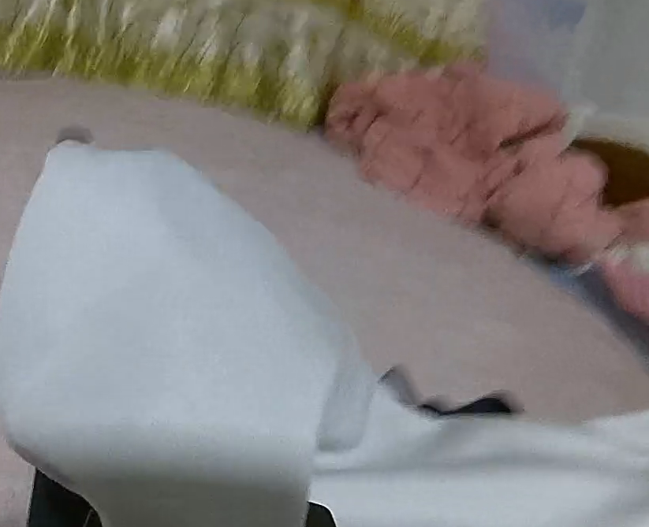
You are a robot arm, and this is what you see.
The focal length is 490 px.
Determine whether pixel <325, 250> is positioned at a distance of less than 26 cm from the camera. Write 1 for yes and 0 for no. 0
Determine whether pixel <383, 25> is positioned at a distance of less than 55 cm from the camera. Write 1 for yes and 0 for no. 0
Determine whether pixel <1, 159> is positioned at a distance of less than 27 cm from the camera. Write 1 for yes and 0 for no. 0
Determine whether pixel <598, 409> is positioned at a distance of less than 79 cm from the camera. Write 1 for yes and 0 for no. 1
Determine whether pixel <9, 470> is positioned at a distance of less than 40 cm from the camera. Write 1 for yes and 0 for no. 1
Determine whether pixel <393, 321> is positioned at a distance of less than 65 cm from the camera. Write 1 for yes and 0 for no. 1
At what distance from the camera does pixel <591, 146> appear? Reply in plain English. Somewhere near 139.9 cm.
